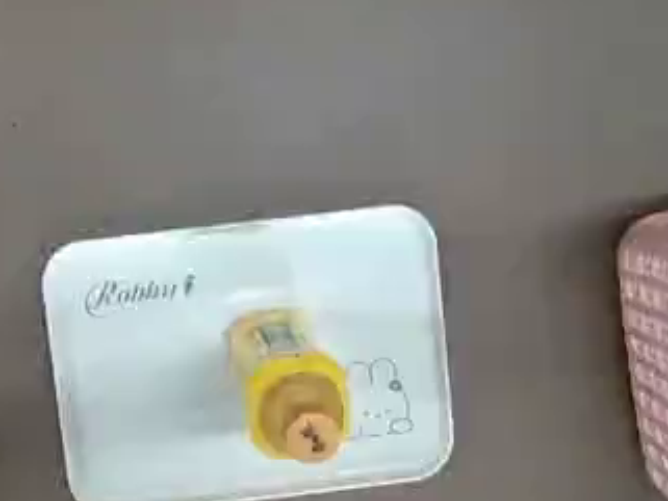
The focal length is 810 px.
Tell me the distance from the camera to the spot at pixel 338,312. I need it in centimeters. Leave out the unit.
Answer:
64.4
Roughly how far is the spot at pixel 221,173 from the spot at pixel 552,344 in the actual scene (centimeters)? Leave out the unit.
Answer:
29.7
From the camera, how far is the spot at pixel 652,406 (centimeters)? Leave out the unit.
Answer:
65.1
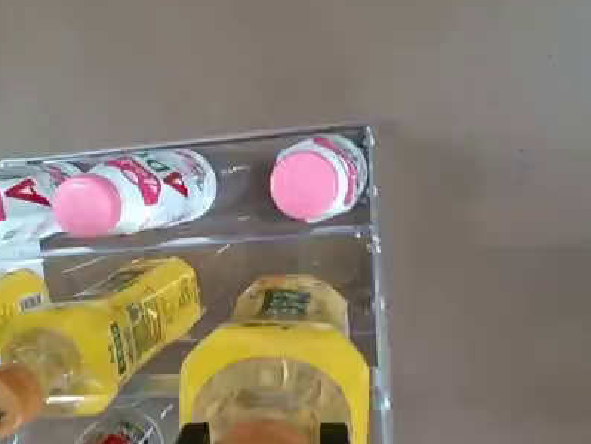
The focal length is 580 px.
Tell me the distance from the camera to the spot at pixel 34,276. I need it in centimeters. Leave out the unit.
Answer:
48.0
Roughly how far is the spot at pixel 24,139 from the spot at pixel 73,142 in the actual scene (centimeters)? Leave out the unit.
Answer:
5.3
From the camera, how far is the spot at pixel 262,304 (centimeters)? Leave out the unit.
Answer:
24.3
